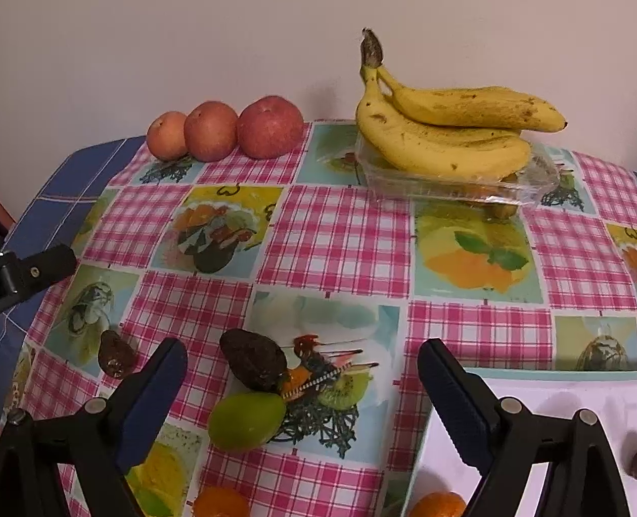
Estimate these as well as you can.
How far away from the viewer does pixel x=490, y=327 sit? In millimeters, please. ~200 millimeters.
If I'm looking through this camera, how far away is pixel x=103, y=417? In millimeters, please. ~59 millimeters.
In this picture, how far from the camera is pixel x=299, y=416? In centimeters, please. ~19.1 centimeters.
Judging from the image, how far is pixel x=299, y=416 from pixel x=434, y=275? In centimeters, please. ~14.4 centimeters.
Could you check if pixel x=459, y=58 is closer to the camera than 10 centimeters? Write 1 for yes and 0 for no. 0
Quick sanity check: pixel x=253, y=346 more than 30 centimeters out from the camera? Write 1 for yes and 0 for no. 0
